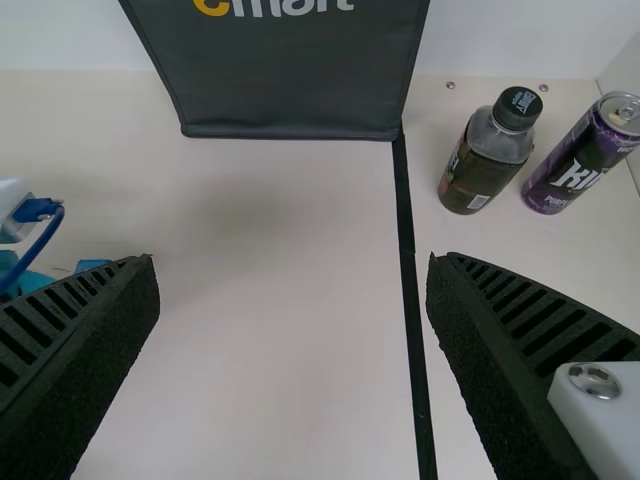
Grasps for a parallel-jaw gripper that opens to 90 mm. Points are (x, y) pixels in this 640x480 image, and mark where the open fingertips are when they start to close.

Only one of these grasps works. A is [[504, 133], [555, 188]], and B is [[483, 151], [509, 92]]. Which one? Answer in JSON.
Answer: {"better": "B", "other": "finger_hits_object"}

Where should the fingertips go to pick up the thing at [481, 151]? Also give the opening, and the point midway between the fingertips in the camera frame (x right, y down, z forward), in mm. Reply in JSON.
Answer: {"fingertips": [[487, 96], [538, 144]], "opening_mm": 71, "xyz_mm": [189, -118, 385]}

